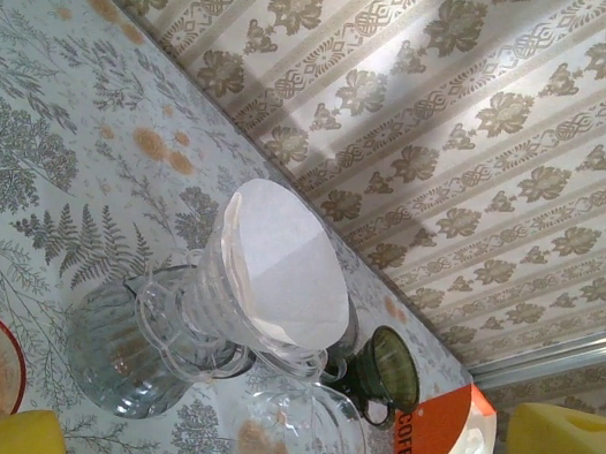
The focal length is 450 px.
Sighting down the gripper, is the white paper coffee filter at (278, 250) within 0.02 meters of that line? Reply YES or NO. NO.
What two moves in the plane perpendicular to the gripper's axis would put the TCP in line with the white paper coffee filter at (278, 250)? Left: 0.001 meters, down: 0.037 meters.
